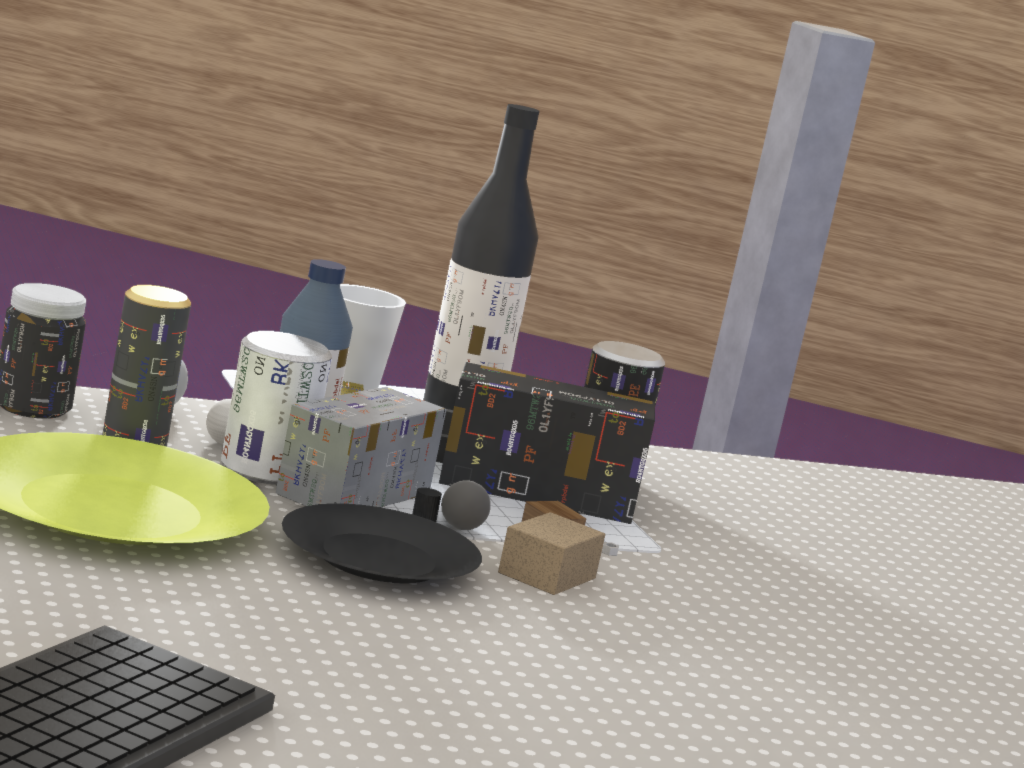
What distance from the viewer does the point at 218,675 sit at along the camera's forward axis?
1317 millimetres

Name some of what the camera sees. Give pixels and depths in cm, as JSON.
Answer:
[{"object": "box", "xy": [551, 553], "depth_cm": 162.4}, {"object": "can", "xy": [147, 364], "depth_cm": 171.2}]

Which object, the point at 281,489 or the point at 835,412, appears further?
the point at 835,412

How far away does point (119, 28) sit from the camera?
5.34 m

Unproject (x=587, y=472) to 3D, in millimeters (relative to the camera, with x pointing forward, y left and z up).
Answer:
(1821, -64, -75)

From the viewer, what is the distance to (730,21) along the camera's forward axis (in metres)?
5.05

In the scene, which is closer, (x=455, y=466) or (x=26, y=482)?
(x=26, y=482)

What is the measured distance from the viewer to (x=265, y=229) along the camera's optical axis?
5381 millimetres

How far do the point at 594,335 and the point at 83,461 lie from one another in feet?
11.95

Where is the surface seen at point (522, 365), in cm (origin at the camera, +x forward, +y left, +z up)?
(498.0, -2.4, 4.3)

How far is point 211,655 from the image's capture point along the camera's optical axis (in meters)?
1.39

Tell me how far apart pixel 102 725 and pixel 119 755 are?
0.04m

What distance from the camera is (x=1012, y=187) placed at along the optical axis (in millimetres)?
5006

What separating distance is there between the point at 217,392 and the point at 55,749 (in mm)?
3106

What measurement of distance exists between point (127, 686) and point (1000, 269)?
159.19 inches

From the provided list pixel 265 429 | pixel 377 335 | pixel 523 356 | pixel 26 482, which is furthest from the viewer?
pixel 523 356

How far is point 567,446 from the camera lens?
1.82m

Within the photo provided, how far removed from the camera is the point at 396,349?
4885 millimetres
